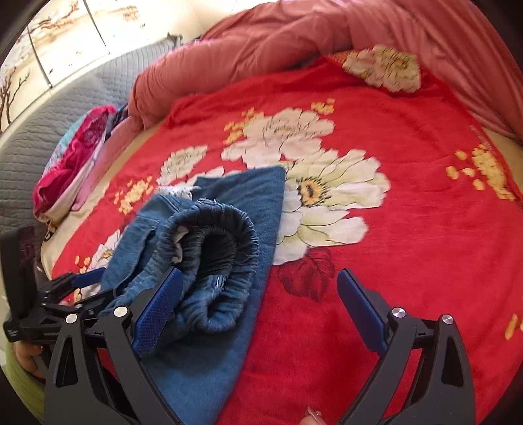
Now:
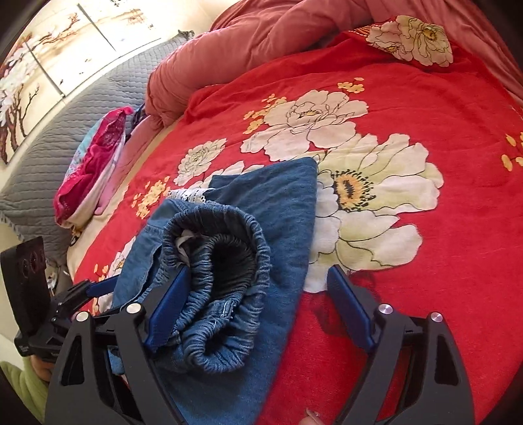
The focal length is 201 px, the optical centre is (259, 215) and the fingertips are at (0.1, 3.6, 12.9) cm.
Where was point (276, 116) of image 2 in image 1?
[253, 130]
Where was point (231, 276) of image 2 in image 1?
[217, 257]
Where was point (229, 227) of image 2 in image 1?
[222, 221]
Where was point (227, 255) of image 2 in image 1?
[212, 241]
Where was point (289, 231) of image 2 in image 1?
[261, 219]
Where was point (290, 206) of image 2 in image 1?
[263, 201]
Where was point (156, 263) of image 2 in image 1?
[147, 248]
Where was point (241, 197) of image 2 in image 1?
[224, 194]
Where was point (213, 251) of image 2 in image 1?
[204, 240]
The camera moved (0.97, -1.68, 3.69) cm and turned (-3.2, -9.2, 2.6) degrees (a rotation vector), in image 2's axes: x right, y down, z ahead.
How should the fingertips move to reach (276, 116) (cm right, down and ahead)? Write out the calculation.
Match in image 1: (253, 130)
Lens distortion: small
With the camera's turn undone = (253, 130) rotated by (3.2, 9.2, -2.6) degrees = (281, 115)
Parallax in x = 281 − 276 = 5 px, too small to triangulate
Depth by eye ≈ 27.3 cm
Right of the camera ≈ 2.5 cm
Down from the camera ≈ -14.6 cm
Offset = (right, down, depth) − fingertips = (2.5, -14.6, 27.3) − (0.1, 3.6, 12.9) = (2.4, -18.2, 14.4) cm
Would the fingertips close on that exact spot? no
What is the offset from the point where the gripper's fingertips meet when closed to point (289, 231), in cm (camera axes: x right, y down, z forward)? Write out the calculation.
Match in image 1: (261, 219)
Lens distortion: small
With the camera's turn undone = (261, 219) rotated by (3.2, 9.2, -2.6) degrees = (294, 207)
Parallax in y = 207 − 231 = -24 px
Pixels from centre = 207 − 215 = -8 px
Depth = (focal length × move down − pixels from centre × move ahead) / parallax = (201 × (-1.68) − (-8) × 3.69) / (-24) = (-337.68 − (-29.52)) / (-24) = -308.16 / (-24) = 12.8 cm
Right of the camera = (x − centre x) × depth / focal length = (289 − 259) × 12.8 / 201 = 1.9 cm
Down from the camera = (y − centre y) × depth / focal length = (231 − 215) × 12.8 / 201 = 1.0 cm
Offset = (right, down, depth) − fingertips = (1.9, 1.0, 12.8) − (0.1, 3.6, 12.9) = (1.8, -2.6, -0.1) cm
Would the fingertips close on that exact spot? no
